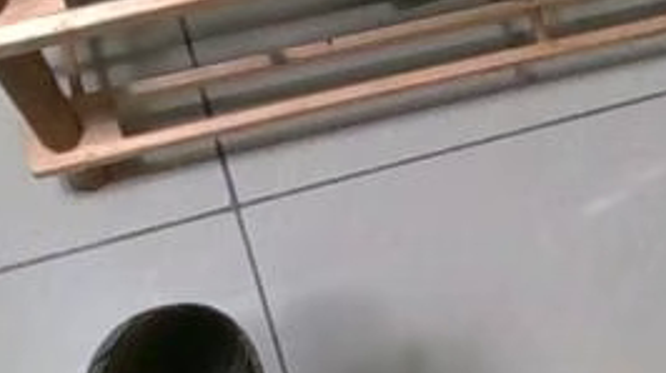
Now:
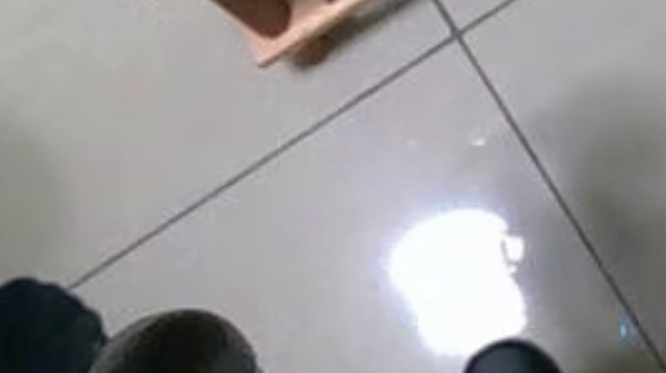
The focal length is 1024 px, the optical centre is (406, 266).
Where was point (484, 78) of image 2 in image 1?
[250, 255]
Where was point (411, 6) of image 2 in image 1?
[200, 166]
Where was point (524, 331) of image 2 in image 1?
out of view
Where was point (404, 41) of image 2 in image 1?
[183, 197]
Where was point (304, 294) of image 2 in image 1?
out of view
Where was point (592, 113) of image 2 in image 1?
[340, 317]
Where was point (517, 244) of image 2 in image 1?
out of view
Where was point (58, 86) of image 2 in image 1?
out of view
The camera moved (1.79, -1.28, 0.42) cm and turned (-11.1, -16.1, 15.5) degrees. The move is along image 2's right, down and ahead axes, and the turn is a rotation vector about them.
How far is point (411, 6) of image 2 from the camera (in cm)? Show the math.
Same point in image 1: (200, 166)
Lens distortion: small
With the camera's turn undone = (200, 166) rotated by (11.1, 16.1, -15.5) degrees = (439, -14)
Parallax in x = 439 - 411 = 28 px
Pixels from centre = 439 - 406 = 33 px
Depth = (focal length * move right - pixels from centre * move ahead) / parallax = (1024 * 1.79 - 33 * 0.42) / 28 = (1832.96 - 13.86) / 28 = 1819.1 / 28 = 65.0 cm
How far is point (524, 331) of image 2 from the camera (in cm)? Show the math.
Same point in image 1: out of view, so can't triangulate
Estimated depth ≈ 66.2 cm
